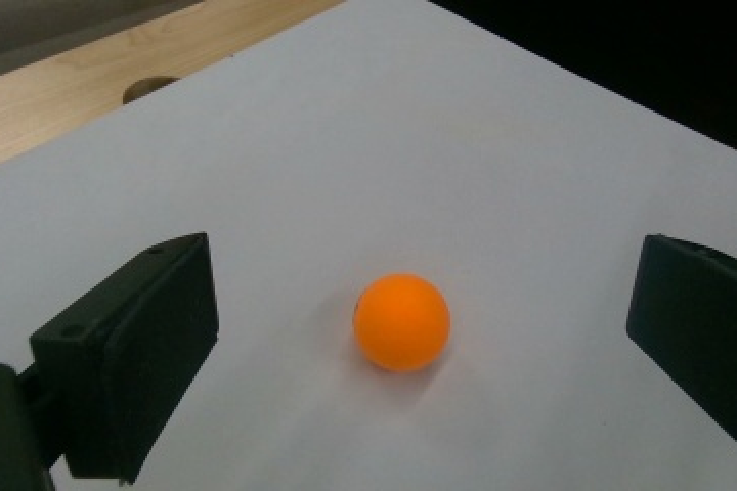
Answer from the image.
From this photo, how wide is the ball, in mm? 39 mm
